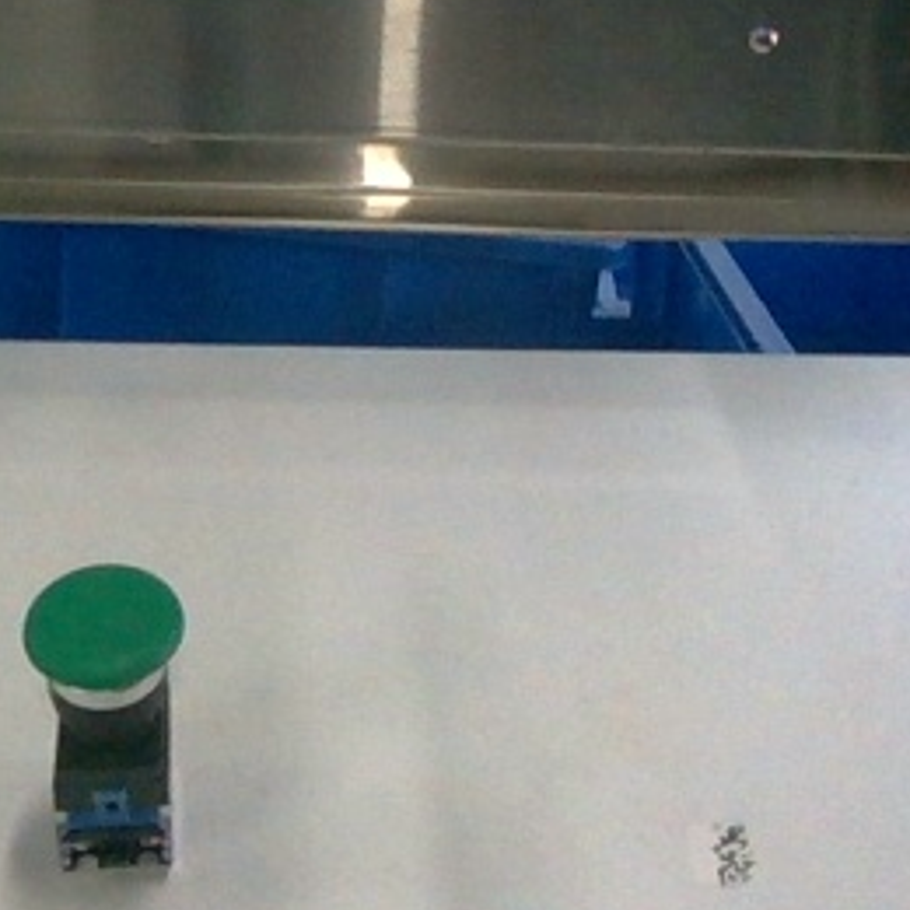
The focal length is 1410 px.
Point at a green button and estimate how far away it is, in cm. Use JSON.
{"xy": [106, 617], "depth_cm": 33.5}
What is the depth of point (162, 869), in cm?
35.9
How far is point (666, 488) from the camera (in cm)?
50.3
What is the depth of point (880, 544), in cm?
48.2
